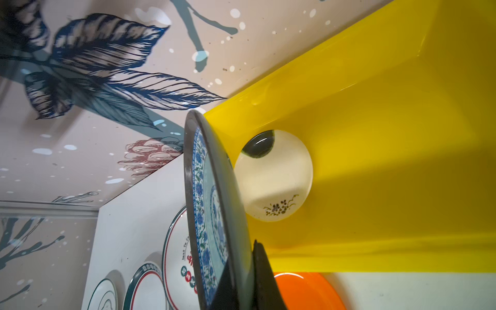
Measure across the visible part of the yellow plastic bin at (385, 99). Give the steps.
Real span ≈ 25.1 cm
Opposite edges: (350, 26), (350, 271)
Span in pixels = 271 - 26 = 245 px
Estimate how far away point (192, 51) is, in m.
0.301
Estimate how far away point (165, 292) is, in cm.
36.1
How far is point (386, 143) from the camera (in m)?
0.239
